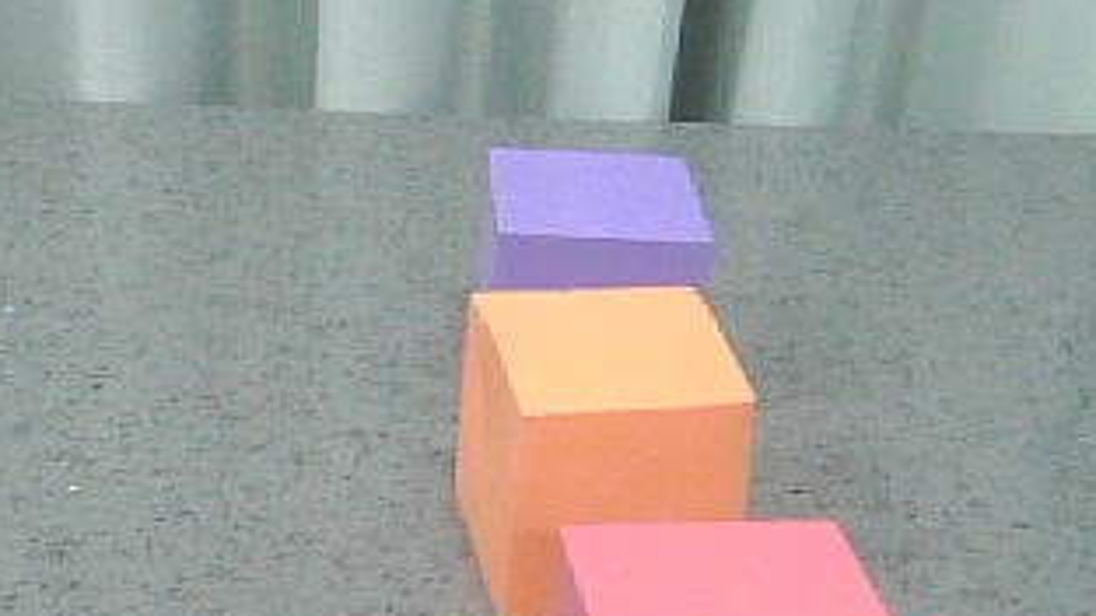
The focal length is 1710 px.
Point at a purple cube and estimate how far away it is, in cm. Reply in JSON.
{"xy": [579, 215], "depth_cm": 48.3}
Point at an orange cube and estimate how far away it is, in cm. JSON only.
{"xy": [611, 397], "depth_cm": 39.5}
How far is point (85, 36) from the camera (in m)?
0.681
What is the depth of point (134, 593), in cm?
42.2
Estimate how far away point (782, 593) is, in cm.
33.7
